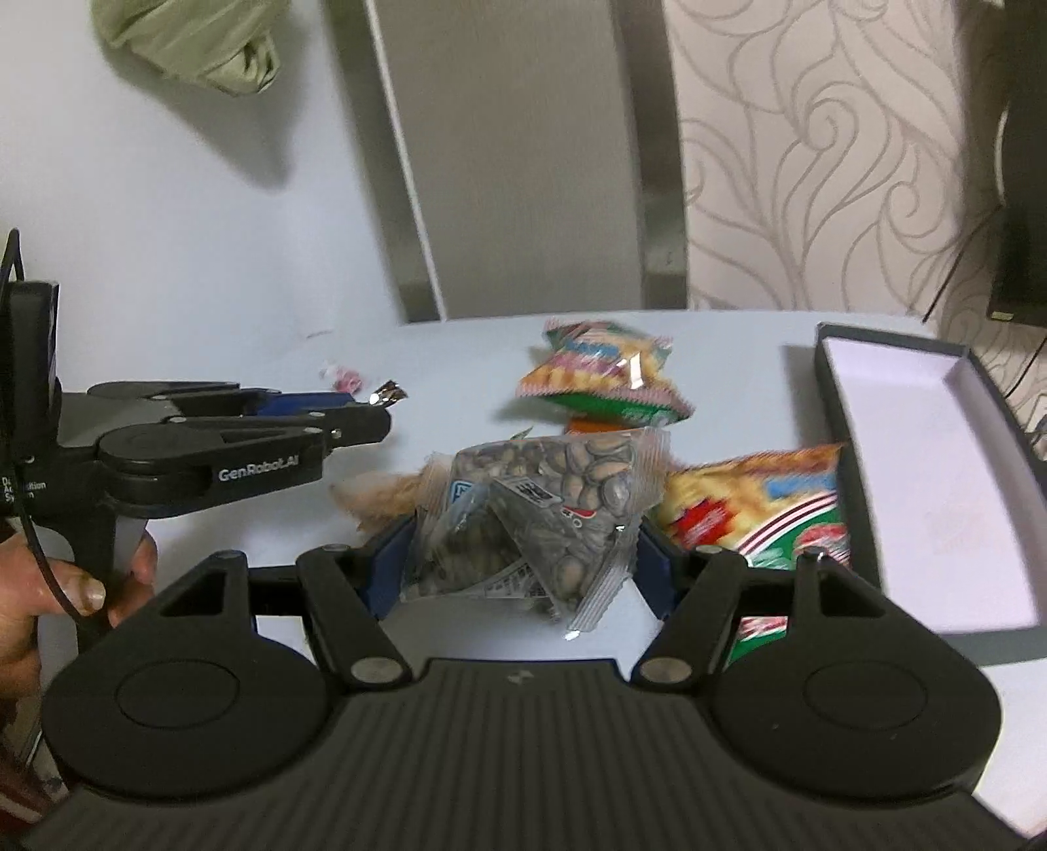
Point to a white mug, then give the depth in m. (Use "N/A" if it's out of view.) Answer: N/A
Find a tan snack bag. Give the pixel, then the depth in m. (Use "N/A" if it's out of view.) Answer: [385, 491], 0.276 m
